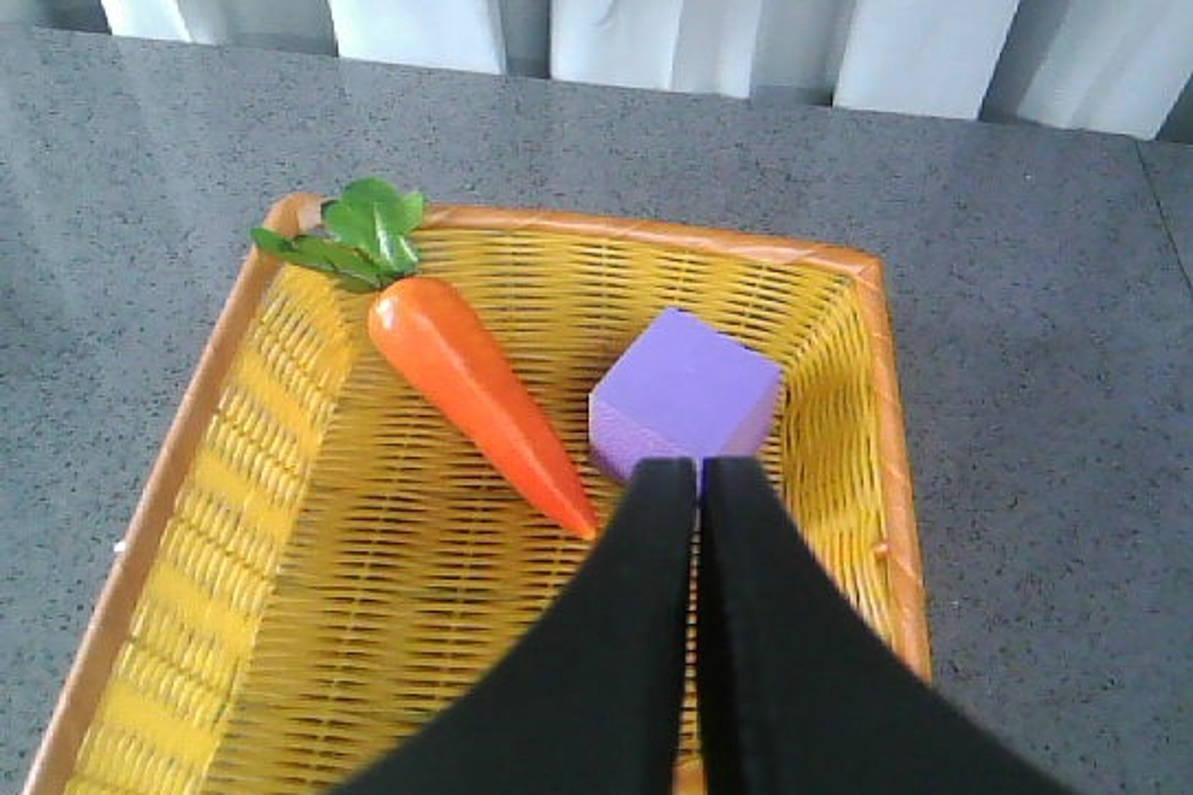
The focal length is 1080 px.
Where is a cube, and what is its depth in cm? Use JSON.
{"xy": [695, 396], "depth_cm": 45.4}
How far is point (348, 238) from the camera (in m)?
0.482
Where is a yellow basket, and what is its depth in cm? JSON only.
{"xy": [330, 567], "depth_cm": 45.1}
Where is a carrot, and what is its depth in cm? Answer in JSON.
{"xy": [431, 337], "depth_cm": 46.5}
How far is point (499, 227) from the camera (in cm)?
50.5
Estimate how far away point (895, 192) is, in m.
0.651
